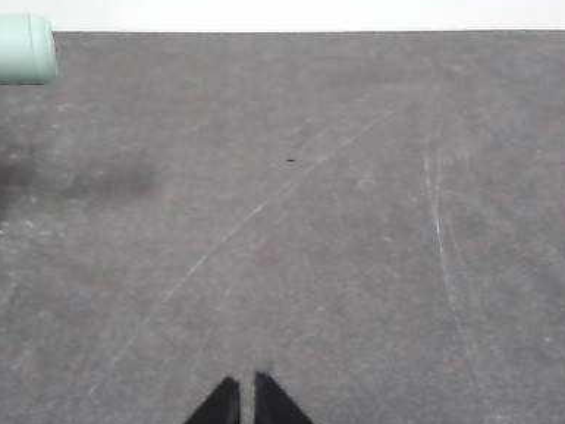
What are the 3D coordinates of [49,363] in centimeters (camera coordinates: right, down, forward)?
(-10.2, 6.6, 28.1)

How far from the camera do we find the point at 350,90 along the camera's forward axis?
57.8 centimetres

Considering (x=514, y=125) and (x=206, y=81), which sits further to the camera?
(x=206, y=81)

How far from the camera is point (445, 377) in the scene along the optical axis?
29.0 cm

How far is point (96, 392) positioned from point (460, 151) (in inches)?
12.58

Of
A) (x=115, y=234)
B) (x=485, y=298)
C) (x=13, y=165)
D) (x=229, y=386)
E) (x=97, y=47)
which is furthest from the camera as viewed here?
(x=97, y=47)

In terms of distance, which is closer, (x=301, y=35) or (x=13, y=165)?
(x=13, y=165)

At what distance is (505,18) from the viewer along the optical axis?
0.74 meters

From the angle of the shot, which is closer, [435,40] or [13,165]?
[13,165]

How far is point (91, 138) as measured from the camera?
0.47 metres

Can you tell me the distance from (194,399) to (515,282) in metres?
0.18

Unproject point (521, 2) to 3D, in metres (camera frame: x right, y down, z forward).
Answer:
(0.252, -0.222, 0.730)

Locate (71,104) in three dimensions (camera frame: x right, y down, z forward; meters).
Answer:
(-0.168, -0.085, 0.522)

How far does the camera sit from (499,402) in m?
0.28

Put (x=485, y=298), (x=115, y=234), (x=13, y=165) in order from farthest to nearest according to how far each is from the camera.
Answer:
(x=13, y=165) > (x=115, y=234) > (x=485, y=298)

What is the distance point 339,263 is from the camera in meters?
0.36

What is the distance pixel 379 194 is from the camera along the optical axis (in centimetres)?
42.5

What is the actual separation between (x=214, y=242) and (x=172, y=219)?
0.116 ft

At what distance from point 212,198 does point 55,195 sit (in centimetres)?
9.7

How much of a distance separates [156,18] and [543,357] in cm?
53.7

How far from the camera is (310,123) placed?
513 mm

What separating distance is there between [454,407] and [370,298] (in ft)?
0.24

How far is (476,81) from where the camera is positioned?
610 mm
